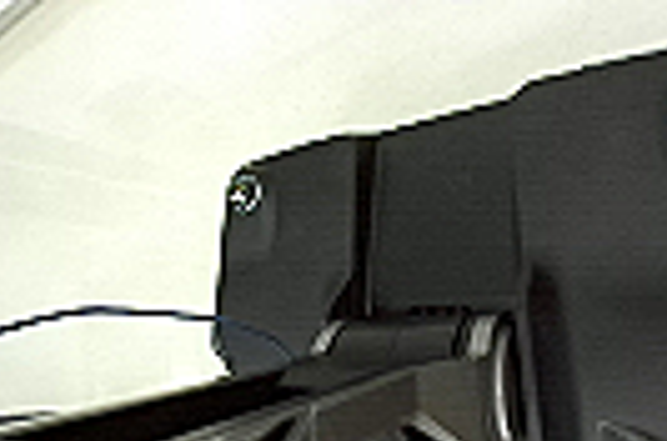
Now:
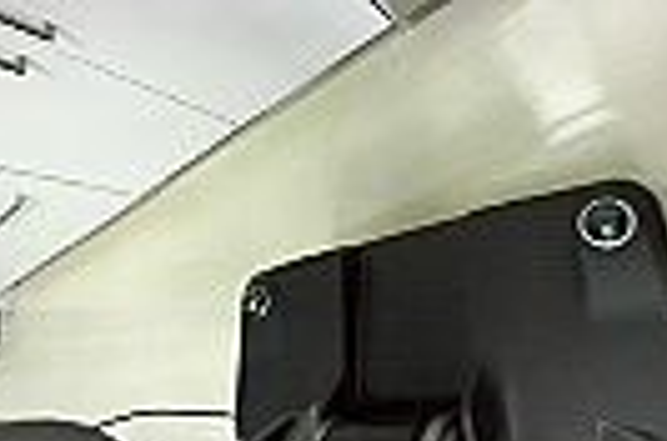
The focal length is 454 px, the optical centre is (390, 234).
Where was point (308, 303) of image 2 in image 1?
[310, 195]
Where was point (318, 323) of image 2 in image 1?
[322, 218]
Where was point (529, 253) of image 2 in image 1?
[607, 124]
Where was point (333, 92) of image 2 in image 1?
out of view
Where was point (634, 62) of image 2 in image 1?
out of view
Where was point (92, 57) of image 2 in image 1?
out of view
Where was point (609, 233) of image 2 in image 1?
out of view
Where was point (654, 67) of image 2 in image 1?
out of view
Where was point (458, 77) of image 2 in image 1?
out of view
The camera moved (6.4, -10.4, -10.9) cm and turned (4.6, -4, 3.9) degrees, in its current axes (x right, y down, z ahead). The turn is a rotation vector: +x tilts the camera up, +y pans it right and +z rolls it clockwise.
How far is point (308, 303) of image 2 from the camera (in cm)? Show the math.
In image 1: (310, 195)
Lens distortion: small
Without the rotation = (310, 195) rotated by (-4.6, 4, -3.9) degrees = (341, 236)
Parallax in y = 236 − 303 = -67 px
Pixels from centre = 236 − 234 = 2 px
Depth = (focal length × move down − pixels from centre × move ahead) ÷ parallax = (454 × (-10.4) − 2 × (-10.9)) ÷ (-67) = (-4721.6 − (-21.8)) ÷ (-67) = -4699.8 ÷ (-67) = 70.1 cm
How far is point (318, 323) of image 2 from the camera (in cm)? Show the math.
In image 1: (322, 218)
Lens distortion: small
Without the rotation = (322, 218) rotated by (-4.6, 4, -3.9) degrees = (354, 258)
Parallax in y = 258 − 323 = -65 px
Pixels from centre = 258 − 234 = 24 px
Depth = (focal length × move down − pixels from centre × move ahead) ÷ parallax = (454 × (-10.4) − 24 × (-10.9)) ÷ (-65) = (-4721.6 − (-261.6)) ÷ (-65) = -4460 ÷ (-65) = 68.6 cm
